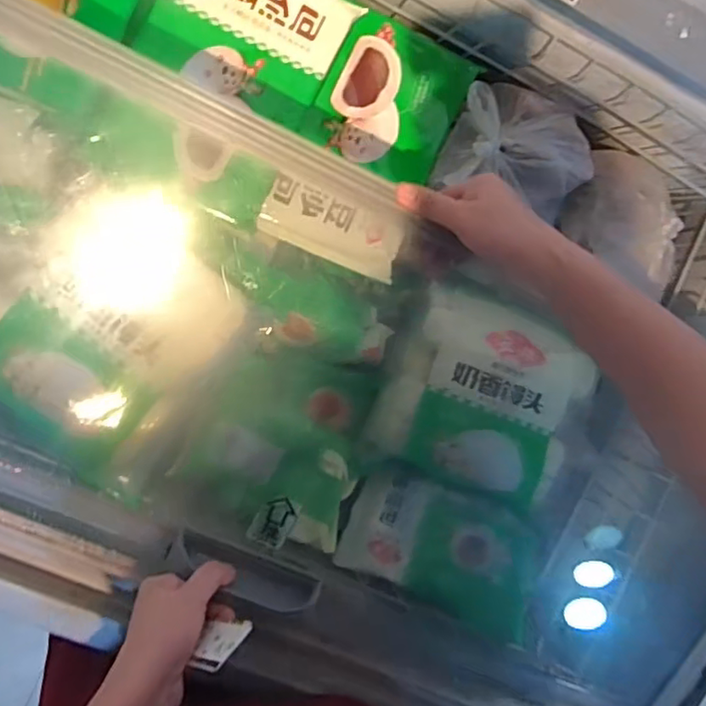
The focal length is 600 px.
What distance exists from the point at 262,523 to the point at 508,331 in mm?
415

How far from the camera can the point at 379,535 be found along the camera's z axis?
0.793m

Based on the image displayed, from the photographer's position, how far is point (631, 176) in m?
0.768

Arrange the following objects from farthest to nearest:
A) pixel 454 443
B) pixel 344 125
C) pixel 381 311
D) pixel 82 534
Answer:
pixel 381 311 → pixel 454 443 → pixel 344 125 → pixel 82 534

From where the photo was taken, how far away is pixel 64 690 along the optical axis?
0.601 meters

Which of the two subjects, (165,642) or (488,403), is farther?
(488,403)

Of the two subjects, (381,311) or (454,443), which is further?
(381,311)

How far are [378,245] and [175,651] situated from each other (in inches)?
18.63

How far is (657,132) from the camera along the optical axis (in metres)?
0.788

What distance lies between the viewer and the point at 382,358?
0.817 m

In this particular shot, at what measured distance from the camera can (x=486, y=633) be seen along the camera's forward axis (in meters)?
0.776

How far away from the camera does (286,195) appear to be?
69.6 cm

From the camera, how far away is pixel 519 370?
77.3 cm

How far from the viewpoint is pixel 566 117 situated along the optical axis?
0.737m

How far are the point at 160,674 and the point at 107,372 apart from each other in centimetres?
29.0

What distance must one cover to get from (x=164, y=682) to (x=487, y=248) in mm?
381

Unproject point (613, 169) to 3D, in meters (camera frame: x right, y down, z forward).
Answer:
(0.321, -0.231, 0.757)

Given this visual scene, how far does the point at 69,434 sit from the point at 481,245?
17.41 inches

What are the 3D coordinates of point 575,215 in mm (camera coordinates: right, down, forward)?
(267, -170, 742)

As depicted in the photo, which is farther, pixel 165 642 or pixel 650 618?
pixel 650 618

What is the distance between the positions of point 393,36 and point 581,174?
0.280 meters

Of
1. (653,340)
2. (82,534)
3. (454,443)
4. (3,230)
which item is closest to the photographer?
(653,340)

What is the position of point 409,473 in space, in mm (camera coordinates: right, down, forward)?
(72, 158, 850)
